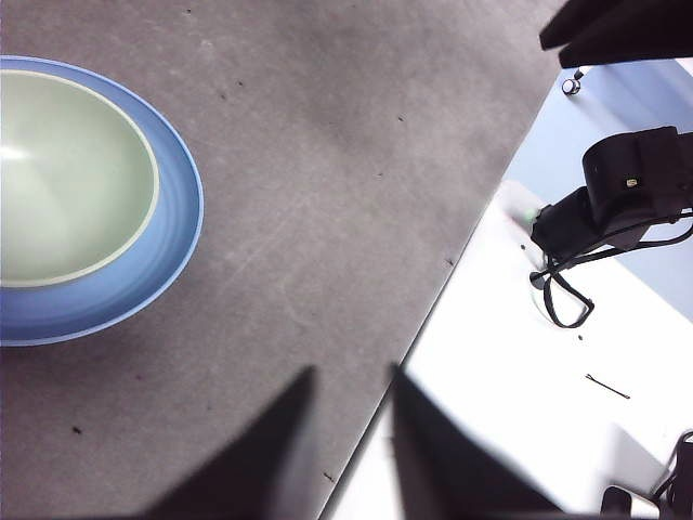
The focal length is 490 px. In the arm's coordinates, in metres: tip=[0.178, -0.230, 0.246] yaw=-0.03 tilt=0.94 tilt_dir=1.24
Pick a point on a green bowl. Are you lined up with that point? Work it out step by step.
Green bowl: at (70, 180)
Going straight down, the gripper lands at: (221, 478)
Gap right in the image ≈ -0.126 m
Gap up in the image ≈ 0.176 m
Image right, in the arm's axes = (cos(yaw), sin(yaw)) = (cos(-0.03), sin(-0.03)) = (1.000, -0.030)
Image up, in the arm's axes = (-sin(yaw), cos(yaw)) = (0.030, 1.000)
Move = gap right × image right + gap up × image up = -0.126 × (1.000, -0.030) + 0.176 × (0.030, 1.000) = (-0.121, 0.180) m
Goal = tip + move = (0.178, -0.230) + (-0.121, 0.180) = (0.057, -0.050) m
Length of the move = √((-0.121)² + 0.180²) = 0.217 m
Lined up (within 0.02 m)? 0.217 ≥ 0.02, so no
